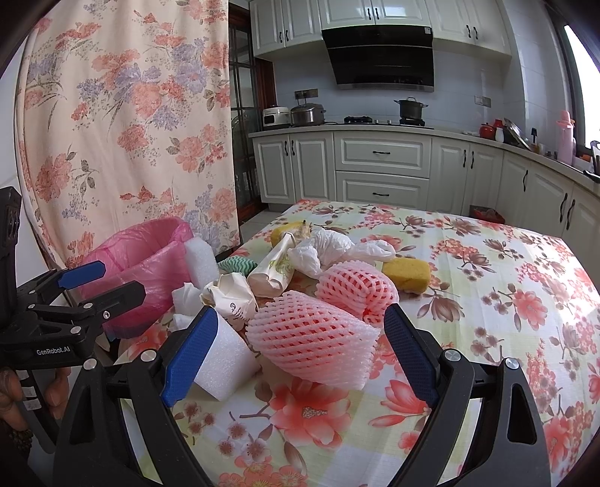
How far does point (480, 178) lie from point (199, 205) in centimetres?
174.0

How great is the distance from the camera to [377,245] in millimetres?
304

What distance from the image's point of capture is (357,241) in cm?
41.8

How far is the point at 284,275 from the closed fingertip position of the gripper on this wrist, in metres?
0.184

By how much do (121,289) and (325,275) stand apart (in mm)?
205

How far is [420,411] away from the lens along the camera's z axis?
15.0 cm

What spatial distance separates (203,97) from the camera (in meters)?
0.575

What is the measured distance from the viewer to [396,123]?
5.046 feet

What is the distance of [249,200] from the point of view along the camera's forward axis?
7.588ft

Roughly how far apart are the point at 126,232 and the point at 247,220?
177.0 cm

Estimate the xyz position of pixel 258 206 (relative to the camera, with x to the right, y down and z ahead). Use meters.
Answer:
(-0.436, -0.419, 2.308)

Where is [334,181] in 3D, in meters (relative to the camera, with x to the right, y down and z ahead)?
(0.264, -0.529, 1.796)

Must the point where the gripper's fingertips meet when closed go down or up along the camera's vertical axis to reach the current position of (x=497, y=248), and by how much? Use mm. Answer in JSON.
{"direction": "up", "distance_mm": 36}

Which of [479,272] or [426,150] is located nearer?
[479,272]

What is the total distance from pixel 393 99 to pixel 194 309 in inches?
86.62

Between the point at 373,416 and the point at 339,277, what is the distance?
14.8 cm

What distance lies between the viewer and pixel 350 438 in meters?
0.143

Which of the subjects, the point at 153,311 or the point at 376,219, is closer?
the point at 153,311

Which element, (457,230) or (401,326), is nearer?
(401,326)

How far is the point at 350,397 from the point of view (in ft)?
0.586

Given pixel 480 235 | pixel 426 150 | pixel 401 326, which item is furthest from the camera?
pixel 426 150

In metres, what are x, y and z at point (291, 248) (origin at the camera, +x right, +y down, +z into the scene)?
(-0.013, 0.002, 0.316)

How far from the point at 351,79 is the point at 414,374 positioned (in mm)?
2244

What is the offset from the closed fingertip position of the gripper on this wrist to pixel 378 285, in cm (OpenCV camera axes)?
(7.6, 0.1, 8.9)

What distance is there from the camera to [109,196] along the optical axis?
404mm

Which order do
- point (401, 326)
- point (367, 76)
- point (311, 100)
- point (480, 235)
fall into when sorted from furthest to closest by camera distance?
point (311, 100), point (367, 76), point (480, 235), point (401, 326)

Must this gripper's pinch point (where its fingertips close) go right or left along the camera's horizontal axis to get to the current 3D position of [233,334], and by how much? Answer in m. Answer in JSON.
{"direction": "left", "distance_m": 0.061}
